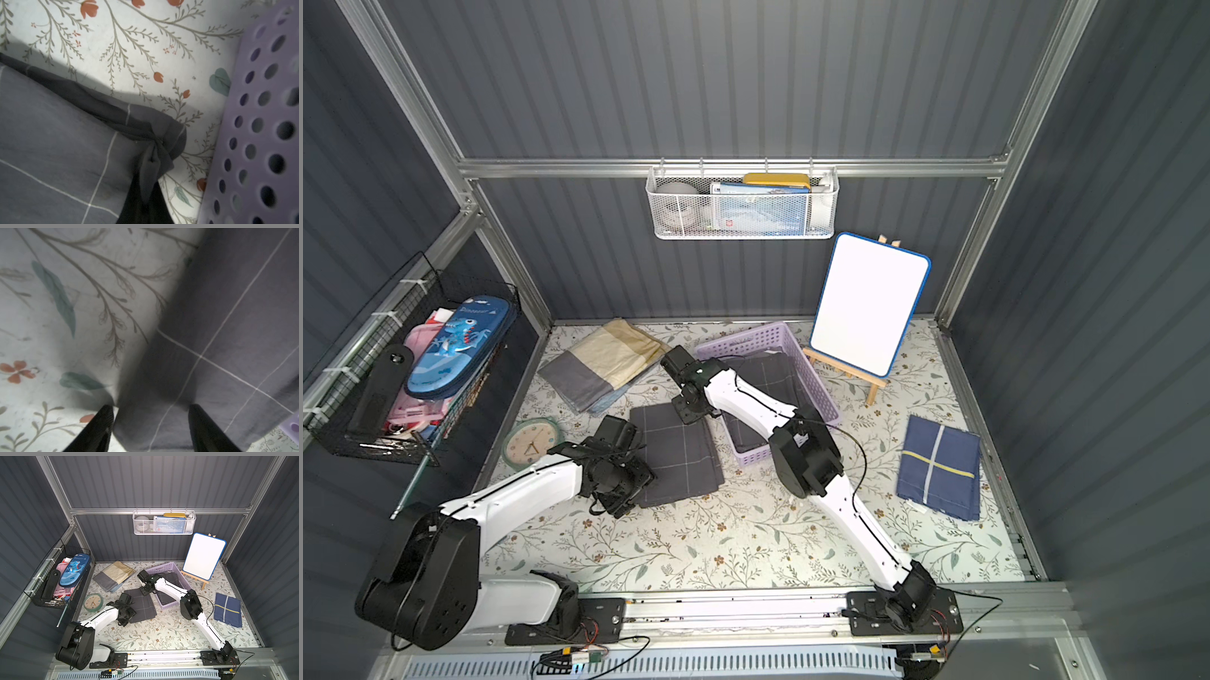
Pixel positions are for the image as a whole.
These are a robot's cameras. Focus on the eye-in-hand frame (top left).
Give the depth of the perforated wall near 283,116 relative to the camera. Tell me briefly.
Maybe 62 mm.
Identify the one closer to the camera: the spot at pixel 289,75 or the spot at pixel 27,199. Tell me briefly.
Closer: the spot at pixel 289,75
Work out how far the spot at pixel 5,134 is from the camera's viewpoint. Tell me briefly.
96 mm from the camera.
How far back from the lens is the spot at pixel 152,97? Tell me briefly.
The depth is 106 mm.
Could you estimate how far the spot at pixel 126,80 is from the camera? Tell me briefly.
It's roughly 105 mm from the lens.
